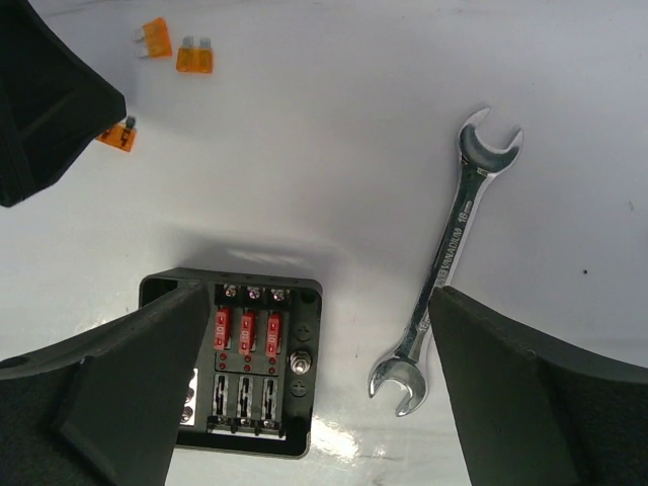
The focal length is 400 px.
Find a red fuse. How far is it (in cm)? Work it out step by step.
Pixel: (275, 318)
Edges: (271, 357), (275, 313)
Span in pixels = sqrt((275 - 271)^2 + (357 - 313)^2) = 44 px
Physical span: about 2.1 cm
Depth = focal length * physical span / span in pixels = 400 * 2.1 / 44 = 19.1 cm
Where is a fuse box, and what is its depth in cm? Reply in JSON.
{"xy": [250, 392], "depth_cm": 19.9}
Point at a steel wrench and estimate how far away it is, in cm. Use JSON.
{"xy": [482, 162], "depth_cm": 21.1}
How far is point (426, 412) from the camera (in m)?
0.225
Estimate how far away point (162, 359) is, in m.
0.108
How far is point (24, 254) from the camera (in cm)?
22.4
